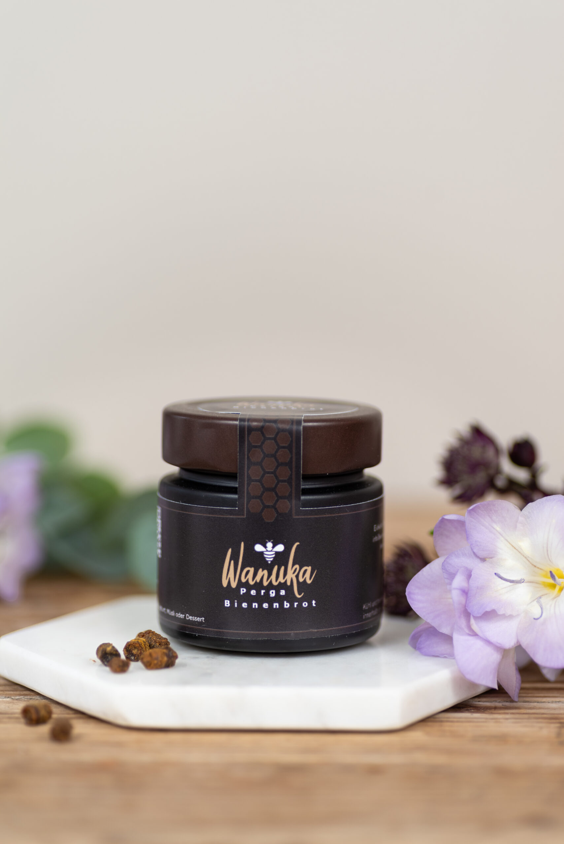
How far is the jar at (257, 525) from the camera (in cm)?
61.6
